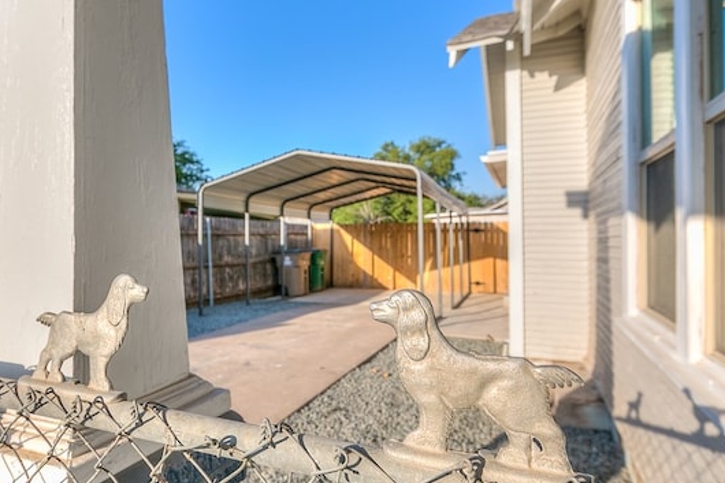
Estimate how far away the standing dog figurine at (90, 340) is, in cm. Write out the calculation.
Opposite edges: (112, 280), (112, 391)
Actual size ≈ 22.7 cm
Apparent size = 391 - 280 = 111 px
Focal length ≈ 450 px
Depth = focal length · actual size / apparent size = 450 · 22.7 / 111 = 92.0 cm
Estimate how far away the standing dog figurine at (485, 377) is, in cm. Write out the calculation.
Opposite edges: (399, 378), (582, 379)
Actual size ≈ 26.8 cm
Apparent size = √((582 - 399)² + (379 - 378)²) = 183 px
Depth = focal length · actual size / apparent size = 450 · 26.8 / 183 = 65.9 cm
